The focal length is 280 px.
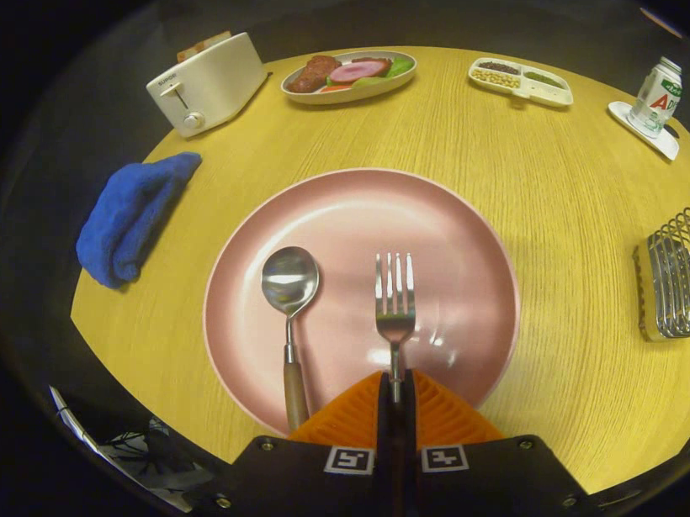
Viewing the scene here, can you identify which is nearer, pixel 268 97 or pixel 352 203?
pixel 352 203

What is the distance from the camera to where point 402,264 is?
0.562 feet

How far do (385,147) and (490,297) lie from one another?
0.610ft

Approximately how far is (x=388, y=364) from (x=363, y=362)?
0.01m

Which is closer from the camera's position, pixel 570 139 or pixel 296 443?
pixel 296 443

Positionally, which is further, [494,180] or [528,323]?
[494,180]

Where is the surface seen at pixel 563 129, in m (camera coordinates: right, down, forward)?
(0.237, -0.177, 0.208)

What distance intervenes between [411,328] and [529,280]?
91 mm

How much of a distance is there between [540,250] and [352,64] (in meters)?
0.40

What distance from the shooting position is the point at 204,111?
30.8 centimetres

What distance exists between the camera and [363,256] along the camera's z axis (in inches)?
7.20

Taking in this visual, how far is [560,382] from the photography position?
116mm

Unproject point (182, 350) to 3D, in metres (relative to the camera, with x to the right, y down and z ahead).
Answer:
(-0.148, 0.089, 0.200)

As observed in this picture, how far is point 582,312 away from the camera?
131 mm

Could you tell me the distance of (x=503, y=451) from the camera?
5.0cm

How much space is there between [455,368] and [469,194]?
14.8 centimetres

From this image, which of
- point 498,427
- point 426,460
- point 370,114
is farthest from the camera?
point 370,114

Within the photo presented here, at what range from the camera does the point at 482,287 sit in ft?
0.48

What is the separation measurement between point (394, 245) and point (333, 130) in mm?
187

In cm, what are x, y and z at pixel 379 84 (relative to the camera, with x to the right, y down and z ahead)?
(2.7, -23.7, 26.4)

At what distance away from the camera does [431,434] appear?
75 mm

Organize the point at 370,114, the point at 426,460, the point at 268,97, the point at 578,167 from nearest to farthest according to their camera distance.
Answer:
the point at 426,460 < the point at 578,167 < the point at 370,114 < the point at 268,97

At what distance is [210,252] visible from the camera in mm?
236
